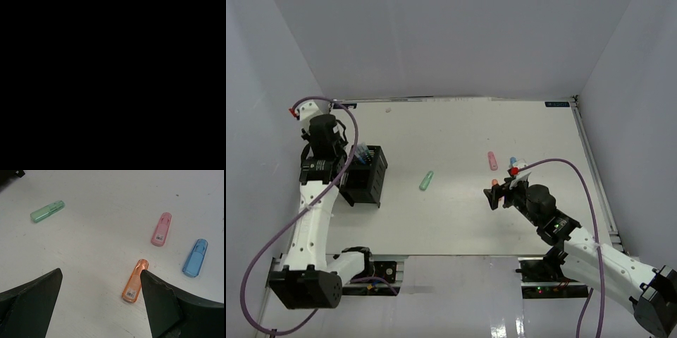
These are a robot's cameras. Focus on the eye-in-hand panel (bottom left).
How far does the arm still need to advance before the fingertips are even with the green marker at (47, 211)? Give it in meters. 0.224 m
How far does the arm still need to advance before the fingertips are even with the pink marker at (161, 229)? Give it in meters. 0.157 m
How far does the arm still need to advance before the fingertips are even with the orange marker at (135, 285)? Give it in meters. 0.045 m
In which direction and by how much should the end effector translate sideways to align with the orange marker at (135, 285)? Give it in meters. Right by 0.056 m
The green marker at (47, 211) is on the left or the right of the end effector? Left
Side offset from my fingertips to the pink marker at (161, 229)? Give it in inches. Right by 4.7 in
